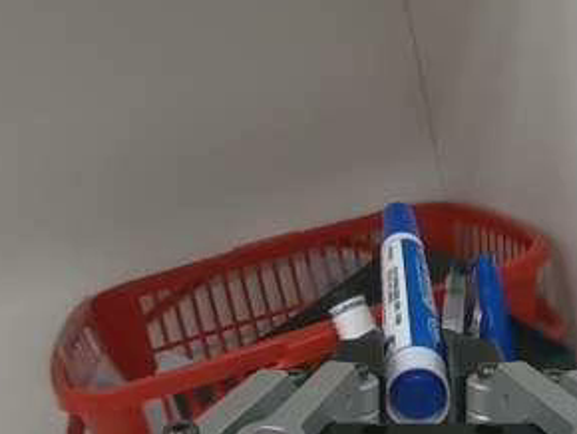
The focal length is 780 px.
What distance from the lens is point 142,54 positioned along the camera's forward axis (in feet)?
1.59

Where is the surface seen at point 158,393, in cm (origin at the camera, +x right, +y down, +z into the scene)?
(-5.3, 7.2, 33.2)

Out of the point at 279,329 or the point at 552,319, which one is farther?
the point at 279,329

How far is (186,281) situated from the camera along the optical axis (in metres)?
0.50

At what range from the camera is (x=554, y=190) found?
378 mm

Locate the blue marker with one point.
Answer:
(406,315)

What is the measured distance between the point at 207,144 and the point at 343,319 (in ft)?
0.71

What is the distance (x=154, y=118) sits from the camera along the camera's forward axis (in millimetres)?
492

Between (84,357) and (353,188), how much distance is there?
0.20 meters

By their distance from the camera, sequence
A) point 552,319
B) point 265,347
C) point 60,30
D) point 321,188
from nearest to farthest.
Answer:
1. point 265,347
2. point 552,319
3. point 60,30
4. point 321,188

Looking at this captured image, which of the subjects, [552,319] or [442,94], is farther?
[442,94]

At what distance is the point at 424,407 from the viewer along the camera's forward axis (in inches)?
7.64

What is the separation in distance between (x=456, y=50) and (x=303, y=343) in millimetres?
213

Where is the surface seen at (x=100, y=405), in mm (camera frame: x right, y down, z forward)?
(-76, 77, 332)

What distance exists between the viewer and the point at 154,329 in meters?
0.50

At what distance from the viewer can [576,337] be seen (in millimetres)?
396

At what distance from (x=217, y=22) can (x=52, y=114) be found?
0.373 feet

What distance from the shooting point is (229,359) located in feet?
1.09
